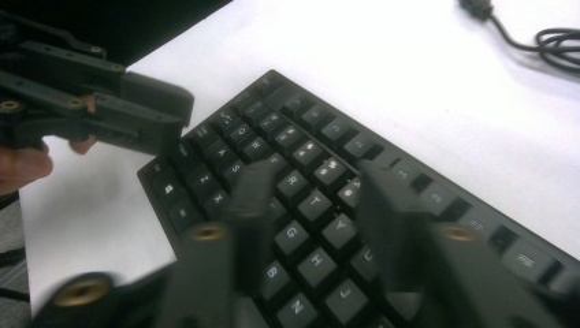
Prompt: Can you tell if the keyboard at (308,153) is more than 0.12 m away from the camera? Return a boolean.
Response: true

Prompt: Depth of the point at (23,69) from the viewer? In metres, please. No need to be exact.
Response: around 0.16 m

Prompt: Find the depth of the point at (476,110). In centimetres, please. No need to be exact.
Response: around 18 cm

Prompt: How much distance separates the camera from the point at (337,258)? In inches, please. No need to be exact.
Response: around 5 in

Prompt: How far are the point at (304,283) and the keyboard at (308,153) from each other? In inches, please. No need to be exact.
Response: around 3 in

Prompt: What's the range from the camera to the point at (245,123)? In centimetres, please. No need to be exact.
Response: around 20 cm

